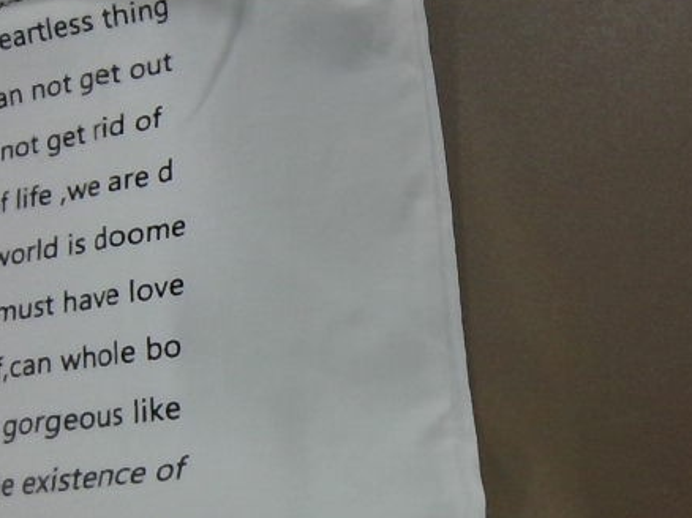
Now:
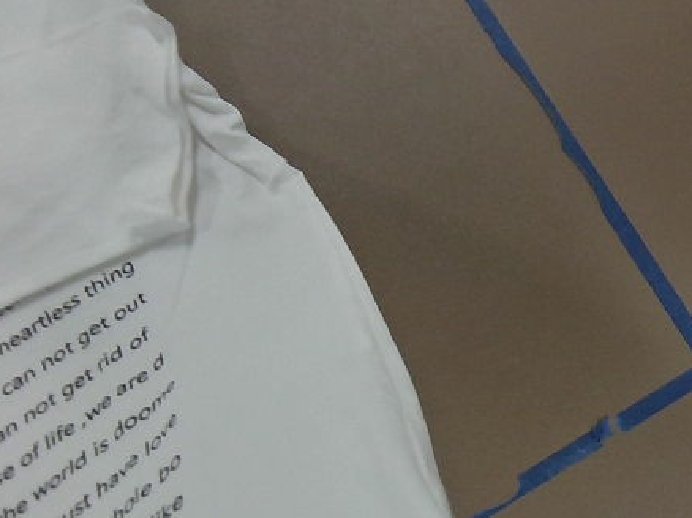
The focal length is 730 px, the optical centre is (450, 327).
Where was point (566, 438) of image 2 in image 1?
out of view
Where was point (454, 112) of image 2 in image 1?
out of view
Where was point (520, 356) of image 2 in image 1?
[676, 485]
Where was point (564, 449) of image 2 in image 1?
out of view
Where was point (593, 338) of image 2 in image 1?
out of view
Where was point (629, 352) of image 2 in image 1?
out of view
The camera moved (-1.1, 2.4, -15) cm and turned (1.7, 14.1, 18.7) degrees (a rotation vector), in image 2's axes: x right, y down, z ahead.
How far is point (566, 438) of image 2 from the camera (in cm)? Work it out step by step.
In image 1: out of view, so can't triangulate
Depth ≈ 37.4 cm
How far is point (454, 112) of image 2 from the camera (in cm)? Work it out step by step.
In image 1: out of view, so can't triangulate
Depth ≈ 40.0 cm
